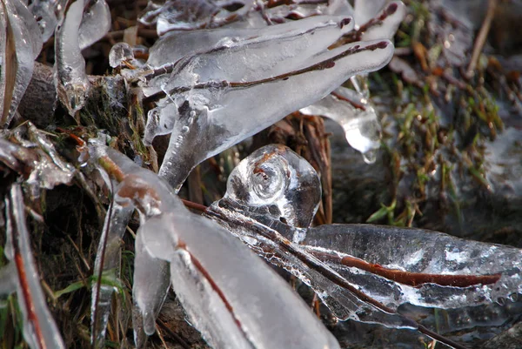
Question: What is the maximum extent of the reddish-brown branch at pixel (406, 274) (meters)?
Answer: 0.079 m.

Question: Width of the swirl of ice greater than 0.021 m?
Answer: Yes.

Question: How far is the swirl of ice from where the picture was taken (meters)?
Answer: 0.401 m.

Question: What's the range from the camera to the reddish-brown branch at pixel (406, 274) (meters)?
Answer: 0.363 m.

